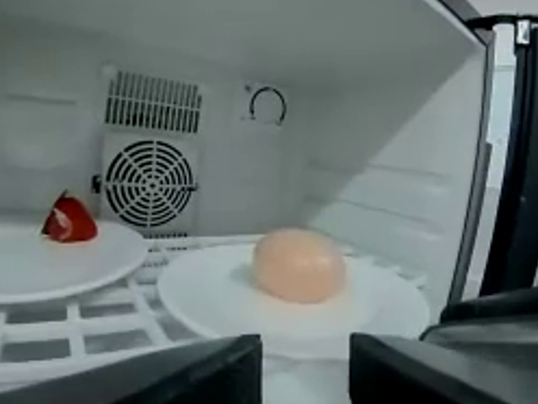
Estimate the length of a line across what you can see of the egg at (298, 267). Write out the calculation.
Actual span ≈ 5.1 cm
Edges: (252, 267), (343, 267)
Span in the image = 343 − 252 = 91 px
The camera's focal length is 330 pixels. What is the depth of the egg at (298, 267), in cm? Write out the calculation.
Depth = focal length × actual span ÷ span in the image = 330 × 5.1 ÷ 91 = 18.5 cm
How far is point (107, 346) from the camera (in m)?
0.125
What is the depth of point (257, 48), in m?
0.272
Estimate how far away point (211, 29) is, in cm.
23.5
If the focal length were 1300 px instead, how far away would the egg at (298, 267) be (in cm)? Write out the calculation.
Depth = focal length × actual span ÷ span in the image = 1300 × 5.1 ÷ 91 = 72.9 cm
